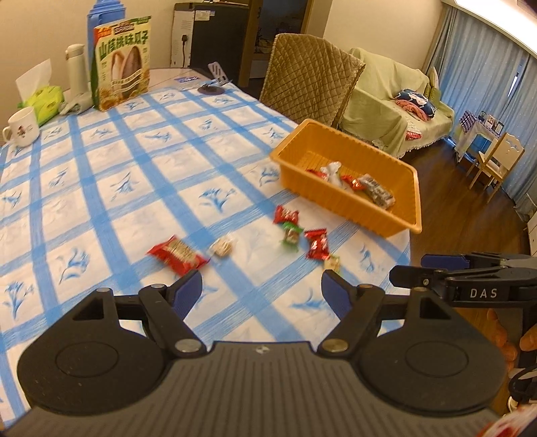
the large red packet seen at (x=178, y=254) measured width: 4 cm
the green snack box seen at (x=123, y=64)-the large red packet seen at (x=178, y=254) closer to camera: The large red packet
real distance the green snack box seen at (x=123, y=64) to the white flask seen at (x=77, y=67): 24 cm
